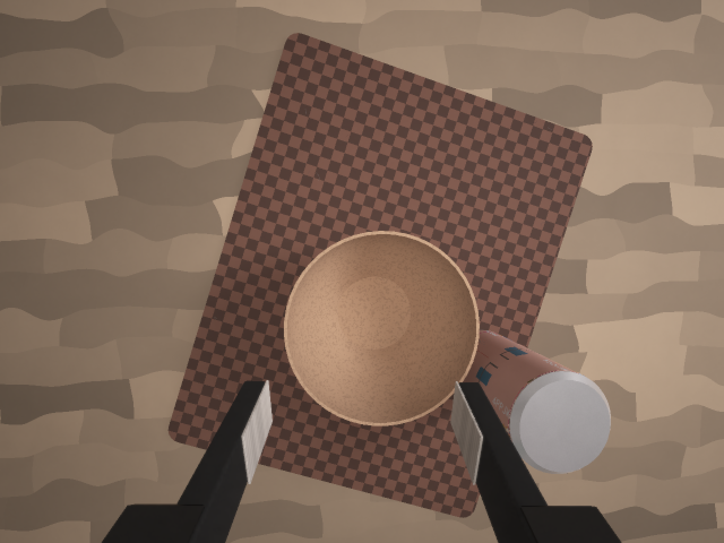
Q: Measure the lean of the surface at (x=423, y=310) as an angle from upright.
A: Approximately 40°.
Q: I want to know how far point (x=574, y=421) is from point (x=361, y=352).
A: Approximately 16.9 cm.
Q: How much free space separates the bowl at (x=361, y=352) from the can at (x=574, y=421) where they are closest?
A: Approximately 1.3 cm.
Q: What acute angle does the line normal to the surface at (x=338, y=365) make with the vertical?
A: Approximately 56°.
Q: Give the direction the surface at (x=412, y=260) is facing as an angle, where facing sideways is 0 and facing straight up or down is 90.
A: Approximately 29°.
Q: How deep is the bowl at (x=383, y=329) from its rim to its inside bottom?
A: Approximately 7.0 cm.
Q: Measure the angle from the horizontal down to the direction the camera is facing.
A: Approximately 86°.
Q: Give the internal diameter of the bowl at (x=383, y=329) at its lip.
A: Approximately 14.1 cm.
